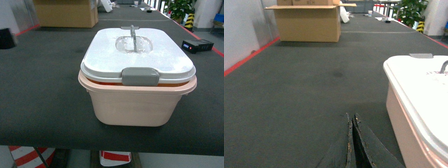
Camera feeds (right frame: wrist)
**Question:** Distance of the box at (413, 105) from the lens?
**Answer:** Its depth is about 23 cm.

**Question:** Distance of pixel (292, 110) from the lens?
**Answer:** Its depth is about 46 cm.

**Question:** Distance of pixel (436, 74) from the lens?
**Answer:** Its depth is about 32 cm.

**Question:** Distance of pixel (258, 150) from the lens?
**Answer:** Its depth is about 35 cm.

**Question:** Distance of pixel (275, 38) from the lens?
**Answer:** Its depth is about 121 cm.

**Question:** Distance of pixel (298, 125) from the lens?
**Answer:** Its depth is about 41 cm.

